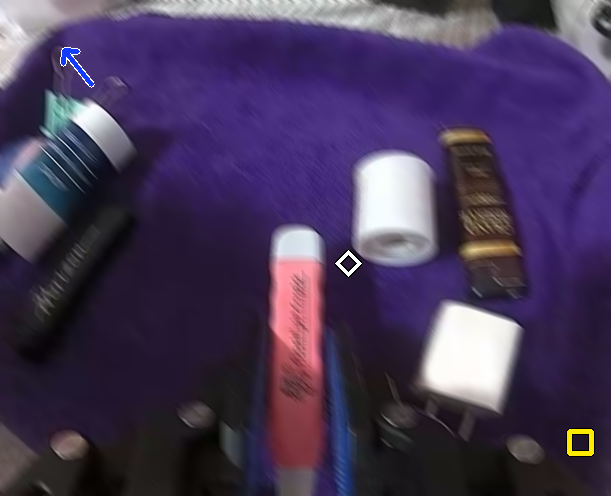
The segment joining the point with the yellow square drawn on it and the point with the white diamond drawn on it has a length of 10.7 centimetres.
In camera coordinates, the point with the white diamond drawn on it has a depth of 15.7 centimetres.
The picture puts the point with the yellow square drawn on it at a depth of 9.7 centimetres.
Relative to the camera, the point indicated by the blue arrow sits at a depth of 21.9 centimetres.
